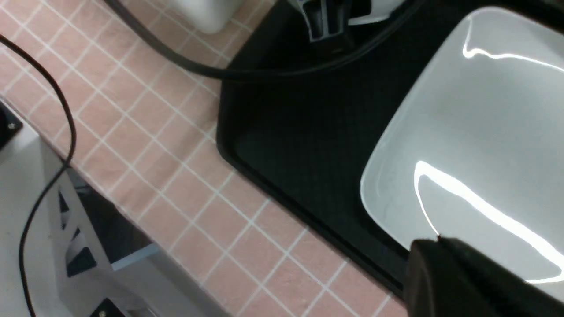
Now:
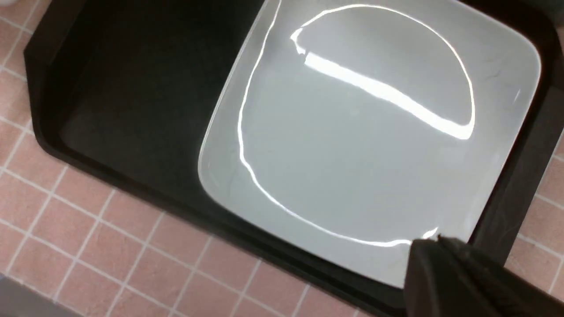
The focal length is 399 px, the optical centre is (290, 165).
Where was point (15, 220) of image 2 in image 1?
[184, 209]
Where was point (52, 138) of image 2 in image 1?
[228, 146]
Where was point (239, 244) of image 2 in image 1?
[372, 273]
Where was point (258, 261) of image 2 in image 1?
[386, 297]
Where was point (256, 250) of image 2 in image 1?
[387, 283]
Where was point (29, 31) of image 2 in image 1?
[226, 57]
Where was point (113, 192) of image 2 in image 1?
[267, 201]
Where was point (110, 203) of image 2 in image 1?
[263, 210]
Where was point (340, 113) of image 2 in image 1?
[494, 168]
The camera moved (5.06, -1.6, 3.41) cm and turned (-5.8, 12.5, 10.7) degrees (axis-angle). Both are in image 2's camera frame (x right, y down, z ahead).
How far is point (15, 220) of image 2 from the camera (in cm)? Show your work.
Match in image 1: (184, 209)
Lens distortion: small
Corrected for the turn = (184, 209) rotated by (5.8, -12.5, -10.7) degrees = (93, 199)
Disparity in x = 93 − 15 = 78 px
Pixels from centre = 93 − 290 = -197 px
Depth = (focal length × move right − pixels from centre × move ahead) / disparity = (399 × 5.06 − (-197) × 3.41) / 78 = (2018.94 − (-671.77)) / 78 = 2690.71 / 78 = 34.5 cm
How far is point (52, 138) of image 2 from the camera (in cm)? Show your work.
Match in image 1: (228, 146)
Lens distortion: small
Corrected for the turn = (228, 146) rotated by (5.8, -12.5, -10.7) degrees = (127, 124)
Disparity in x = 127 − 52 = 75 px
Pixels from centre = 127 − 290 = -163 px
Depth = (focal length × move right − pixels from centre × move ahead) / disparity = (399 × 5.06 − (-163) × 3.41) / 75 = (2018.94 − (-555.83)) / 75 = 2574.77 / 75 = 34.3 cm
